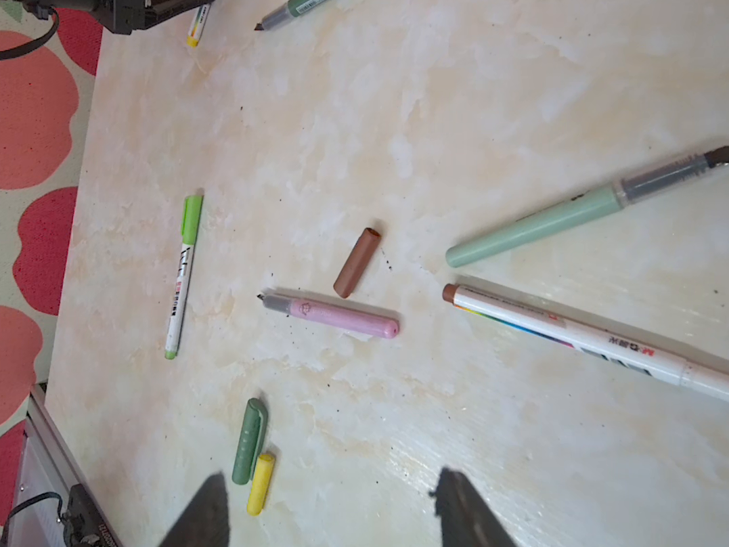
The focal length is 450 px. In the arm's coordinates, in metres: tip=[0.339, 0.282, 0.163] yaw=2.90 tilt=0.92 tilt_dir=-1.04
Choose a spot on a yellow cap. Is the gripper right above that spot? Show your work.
Yellow cap: pixel (260, 483)
Spot straight below the gripper: (550, 394)
Error right in the image ≈ -0.193 m
Error up in the image ≈ -0.077 m
Image right, in the arm's axes = (cos(yaw), sin(yaw)) = (cos(2.90), sin(2.90)) = (-0.971, 0.239)
Image up, in the arm's axes = (-sin(yaw), cos(yaw)) = (-0.239, -0.971)
Move = error right × image right + error up × image up = -0.193 × (-0.971, 0.239) + (-0.077) × (-0.239, -0.971) = (0.206, 0.029) m
Goal = tip + move = (0.339, 0.282) + (0.206, 0.029) = (0.545, 0.311) m
Length of the move = √(0.206² + 0.029²) = 0.208 m
Lined up (within 0.02 m)? 0.208 ≥ 0.02, so no
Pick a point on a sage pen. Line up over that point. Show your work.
Sage pen: pixel (577, 214)
Spot straight below the gripper: (550, 394)
Error right in the image ≈ 0.019 m
Error up in the image ≈ 0.072 m
Image right, in the arm's axes = (cos(yaw), sin(yaw)) = (cos(2.90), sin(2.90)) = (-0.971, 0.239)
Image up, in the arm's axes = (-sin(yaw), cos(yaw)) = (-0.239, -0.971)
Move = error right × image right + error up × image up = 0.019 × (-0.971, 0.239) + 0.072 × (-0.239, -0.971) = (-0.036, -0.065) m
Goal = tip + move = (0.339, 0.282) + (-0.036, -0.065) = (0.303, 0.217) m
Length of the move = √((-0.036)² + (-0.065)²) = 0.074 m
Lined up before the move (within 0.02 m)? 0.074 ≥ 0.02, so no
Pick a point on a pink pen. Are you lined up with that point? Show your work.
Pink pen: pixel (336, 315)
Spot straight below the gripper: (550, 394)
Error right in the image ≈ -0.119 m
Error up in the image ≈ 0.030 m
Image right, in the arm's axes = (cos(yaw), sin(yaw)) = (cos(2.90), sin(2.90)) = (-0.971, 0.239)
Image up, in the arm's axes = (-sin(yaw), cos(yaw)) = (-0.239, -0.971)
Move = error right × image right + error up × image up = -0.119 × (-0.971, 0.239) + 0.030 × (-0.239, -0.971) = (0.108, -0.058) m
Goal = tip + move = (0.339, 0.282) + (0.108, -0.058) = (0.447, 0.224) m
Length of the move = √(0.108² + (-0.058)²) = 0.123 m
Lined up (within 0.02 m)? 0.123 ≥ 0.02, so no
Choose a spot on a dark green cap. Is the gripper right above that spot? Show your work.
Dark green cap: pixel (248, 441)
Spot straight below the gripper: (550, 394)
Error right in the image ≈ -0.204 m
Error up in the image ≈ -0.053 m
Image right, in the arm's axes = (cos(yaw), sin(yaw)) = (cos(2.90), sin(2.90)) = (-0.971, 0.239)
Image up, in the arm's axes = (-sin(yaw), cos(yaw)) = (-0.239, -0.971)
Move = error right × image right + error up × image up = -0.204 × (-0.971, 0.239) + (-0.053) × (-0.239, -0.971) = (0.211, 0.003) m
Goal = tip + move = (0.339, 0.282) + (0.211, 0.003) = (0.550, 0.285) m
Length of the move = √(0.211² + 0.003²) = 0.211 m
Lined up (within 0.02 m)? 0.211 ≥ 0.02, so no
